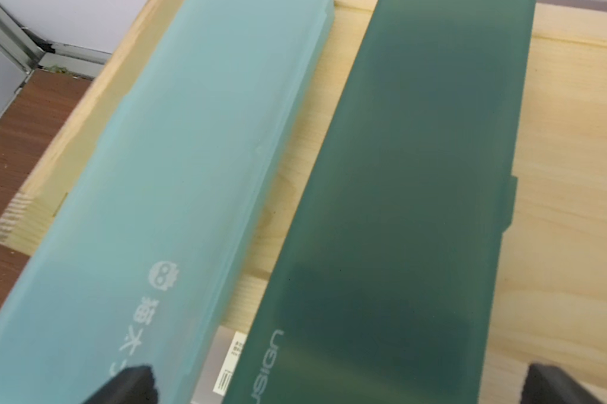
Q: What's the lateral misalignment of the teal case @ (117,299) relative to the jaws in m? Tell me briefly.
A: 0.077 m to the left, more or less.
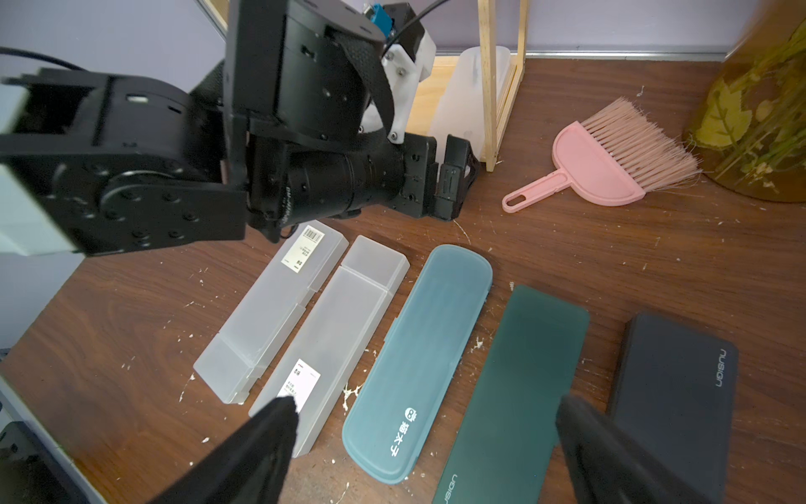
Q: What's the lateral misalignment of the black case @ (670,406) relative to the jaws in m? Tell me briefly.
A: 0.193 m to the right, more or less.
